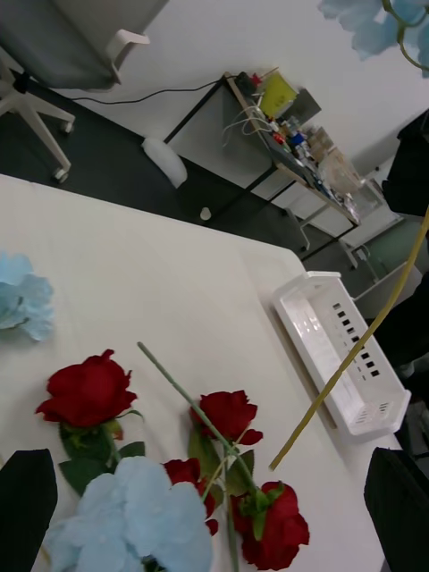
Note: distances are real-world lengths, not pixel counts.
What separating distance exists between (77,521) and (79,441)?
0.081 meters

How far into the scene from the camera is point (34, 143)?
63.23 inches

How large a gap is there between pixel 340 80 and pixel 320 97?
166 mm

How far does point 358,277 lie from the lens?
4487 millimetres

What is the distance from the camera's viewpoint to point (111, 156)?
202.3cm

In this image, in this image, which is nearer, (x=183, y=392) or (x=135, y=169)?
(x=183, y=392)

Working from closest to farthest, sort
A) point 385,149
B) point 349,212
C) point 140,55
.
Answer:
point 140,55, point 349,212, point 385,149

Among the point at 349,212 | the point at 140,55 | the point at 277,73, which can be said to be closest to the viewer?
the point at 140,55

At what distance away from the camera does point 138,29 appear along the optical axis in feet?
4.444

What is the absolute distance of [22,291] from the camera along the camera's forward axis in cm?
32.4

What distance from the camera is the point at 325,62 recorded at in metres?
2.343

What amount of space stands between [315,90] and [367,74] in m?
0.427

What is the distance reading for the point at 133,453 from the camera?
0.375 metres

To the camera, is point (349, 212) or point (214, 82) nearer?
point (214, 82)

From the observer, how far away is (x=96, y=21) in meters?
1.363

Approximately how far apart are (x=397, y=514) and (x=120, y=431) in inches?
12.54

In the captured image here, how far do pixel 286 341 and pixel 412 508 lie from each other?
2.370 ft

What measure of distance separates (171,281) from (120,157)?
5.735ft

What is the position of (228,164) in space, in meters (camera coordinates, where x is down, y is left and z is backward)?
(-1.001, -0.129, -2.881)

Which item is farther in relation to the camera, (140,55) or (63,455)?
(140,55)

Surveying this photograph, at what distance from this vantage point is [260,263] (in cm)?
91.3

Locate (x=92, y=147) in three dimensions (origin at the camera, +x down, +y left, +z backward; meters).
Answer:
(-0.768, 0.665, -1.931)

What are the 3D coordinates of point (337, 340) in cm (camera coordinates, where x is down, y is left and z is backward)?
(15.0, -34.2, -96.1)
